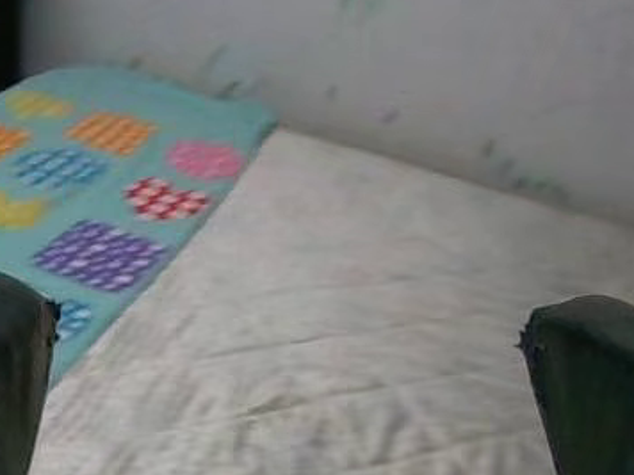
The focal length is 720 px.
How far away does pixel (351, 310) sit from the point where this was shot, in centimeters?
89.5 centimeters or so.

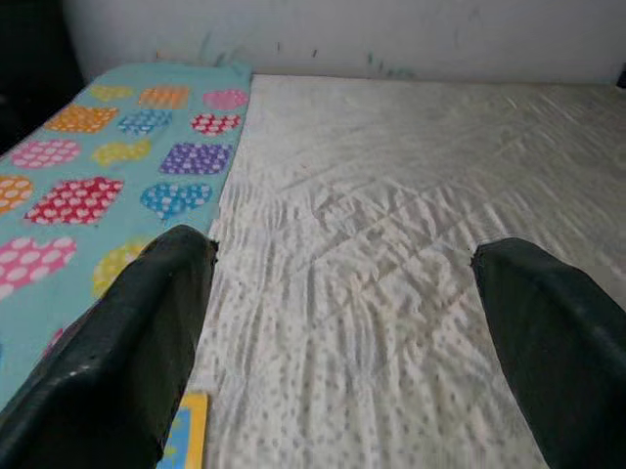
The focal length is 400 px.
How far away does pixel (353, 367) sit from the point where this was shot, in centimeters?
46.3 centimeters or so.

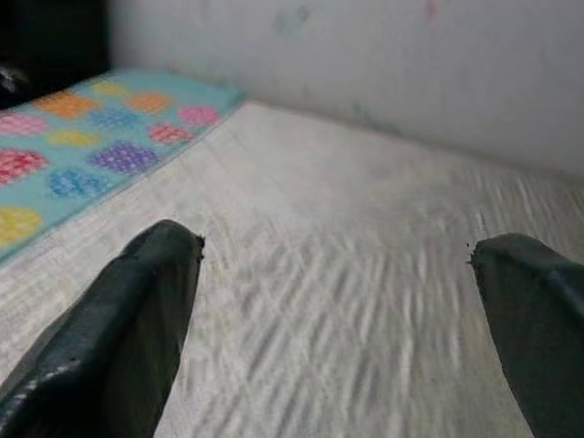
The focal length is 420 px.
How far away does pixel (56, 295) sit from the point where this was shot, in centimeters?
63.1 centimeters or so.

